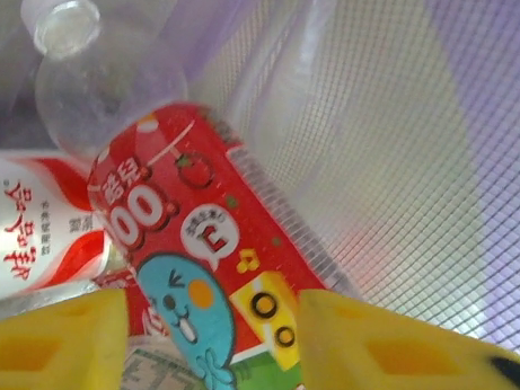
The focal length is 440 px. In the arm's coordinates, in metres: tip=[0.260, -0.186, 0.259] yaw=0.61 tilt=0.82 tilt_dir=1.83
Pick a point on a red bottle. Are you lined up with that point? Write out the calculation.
Red bottle: pixel (206, 247)
Going straight down, the gripper lands at: (151, 272)
Error right in the image ≈ 0.014 m
Error up in the image ≈ 0.008 m
Image right, in the arm's axes = (cos(yaw), sin(yaw)) = (cos(0.61), sin(0.61)) = (0.820, 0.573)
Image up, in the arm's axes = (-sin(yaw), cos(yaw)) = (-0.573, 0.820)
Move = error right · image right + error up · image up = 0.014 · (0.820, 0.573) + 0.008 · (-0.573, 0.820) = (0.007, 0.015) m
New position = tip + move = (0.260, -0.186) + (0.007, 0.015) = (0.267, -0.171) m
Length of the move = √(0.007² + 0.015²) = 0.017 m
Lined up (within 0.02 m)? 0.017 < 0.02, so yes
